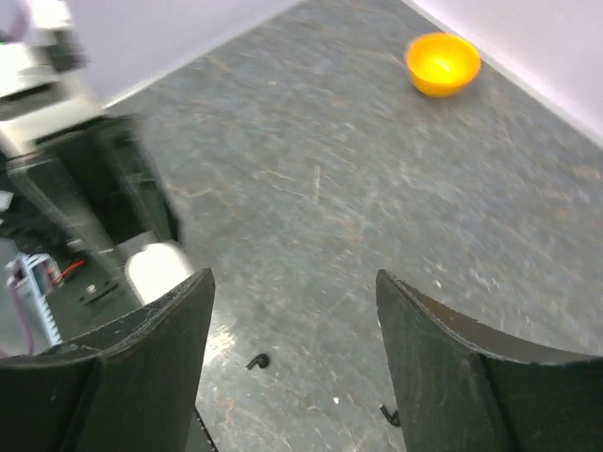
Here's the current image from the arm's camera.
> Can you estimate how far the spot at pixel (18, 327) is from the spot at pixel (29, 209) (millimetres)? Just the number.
205
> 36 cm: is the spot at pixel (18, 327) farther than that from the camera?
yes
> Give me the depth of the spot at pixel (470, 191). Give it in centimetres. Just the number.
55.3
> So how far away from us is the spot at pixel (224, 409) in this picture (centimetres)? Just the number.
45.8
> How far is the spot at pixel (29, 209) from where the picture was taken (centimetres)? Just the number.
43.0
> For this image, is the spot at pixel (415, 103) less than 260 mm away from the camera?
no
